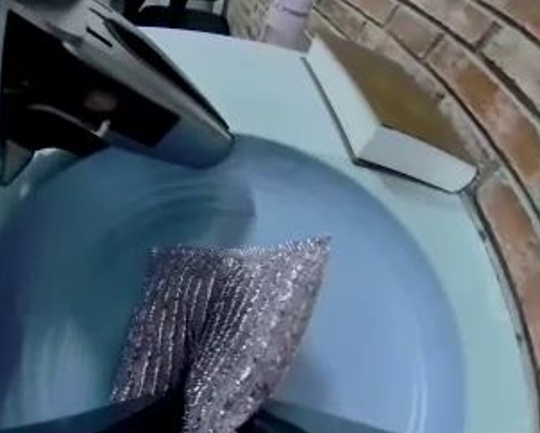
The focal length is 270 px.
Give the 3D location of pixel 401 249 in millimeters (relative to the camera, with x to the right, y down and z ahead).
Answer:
(84, 19, 170)

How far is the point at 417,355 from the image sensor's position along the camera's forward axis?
5.69 inches

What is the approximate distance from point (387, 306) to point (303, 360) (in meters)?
0.065

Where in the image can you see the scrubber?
[231,312]

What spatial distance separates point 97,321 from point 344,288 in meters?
0.139

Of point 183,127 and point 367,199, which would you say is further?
point 367,199

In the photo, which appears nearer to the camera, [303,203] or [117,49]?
[117,49]

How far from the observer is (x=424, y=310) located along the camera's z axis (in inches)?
6.06

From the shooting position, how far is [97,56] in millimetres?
75

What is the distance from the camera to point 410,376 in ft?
0.455

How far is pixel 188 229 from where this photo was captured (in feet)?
0.488

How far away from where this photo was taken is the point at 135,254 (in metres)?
0.128

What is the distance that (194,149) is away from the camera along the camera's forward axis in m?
0.131

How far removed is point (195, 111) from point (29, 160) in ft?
0.275

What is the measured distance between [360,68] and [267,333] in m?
0.321

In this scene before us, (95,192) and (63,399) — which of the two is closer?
(63,399)

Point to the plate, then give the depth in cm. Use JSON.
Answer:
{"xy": [396, 319], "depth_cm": 15.7}

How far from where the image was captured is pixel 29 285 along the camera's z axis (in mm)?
88

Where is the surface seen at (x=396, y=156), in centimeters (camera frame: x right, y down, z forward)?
(12.0, -5.8, 26.0)
